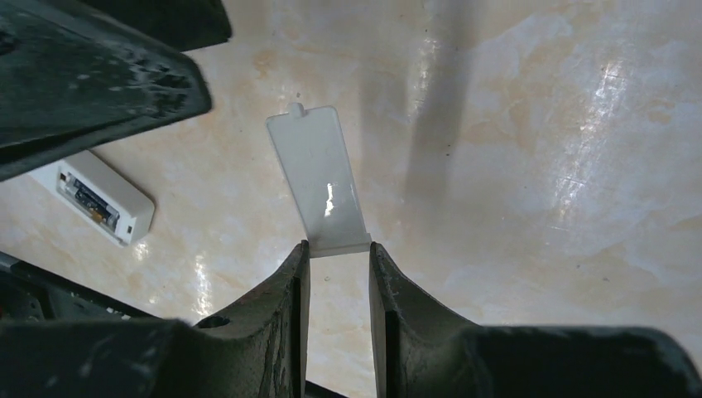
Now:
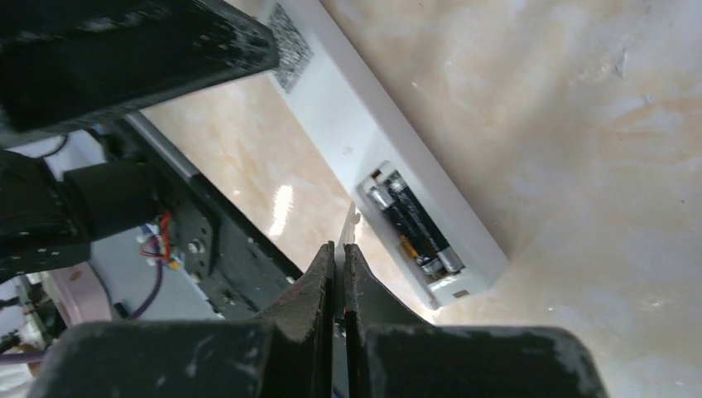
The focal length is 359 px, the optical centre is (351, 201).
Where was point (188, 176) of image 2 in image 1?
[8, 266]
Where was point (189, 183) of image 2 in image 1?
[11, 271]
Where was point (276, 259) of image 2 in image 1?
[95, 299]
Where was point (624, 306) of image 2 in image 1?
[236, 218]
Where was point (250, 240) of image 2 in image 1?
[72, 294]
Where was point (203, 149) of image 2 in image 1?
[12, 238]
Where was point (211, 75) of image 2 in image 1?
moved
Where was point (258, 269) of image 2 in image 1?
[87, 315]
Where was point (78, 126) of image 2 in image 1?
moved
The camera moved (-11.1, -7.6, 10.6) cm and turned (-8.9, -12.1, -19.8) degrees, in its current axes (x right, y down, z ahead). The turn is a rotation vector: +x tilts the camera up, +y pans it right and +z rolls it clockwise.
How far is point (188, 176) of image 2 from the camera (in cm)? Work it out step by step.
Same point in image 1: (8, 266)
Lens distortion: small
Corrected for the turn = (8, 266) rotated by (8.9, 12.1, 19.8) degrees = (135, 115)
Disparity in y = 115 - 176 = -61 px
Pixels from centre = 115 - 201 = -86 px
Depth = (focal length · move down - pixels from centre · move ahead) / disparity = (359 · (-7.6) - (-86) · 10.6) / (-61) = (-2728.4 - (-911.6)) / (-61) = -1816.8 / (-61) = 29.8 cm
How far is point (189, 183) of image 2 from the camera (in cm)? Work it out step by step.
Same point in image 1: (11, 271)
Lens distortion: small
Corrected for the turn = (11, 271) rotated by (8.9, 12.1, 19.8) degrees = (136, 120)
Disparity in y = 120 - 183 = -63 px
Pixels from centre = 120 - 201 = -81 px
Depth = (focal length · move down - pixels from centre · move ahead) / disparity = (359 · (-7.6) - (-81) · 10.6) / (-63) = (-2728.4 - (-858.6)) / (-63) = -1869.8 / (-63) = 29.7 cm
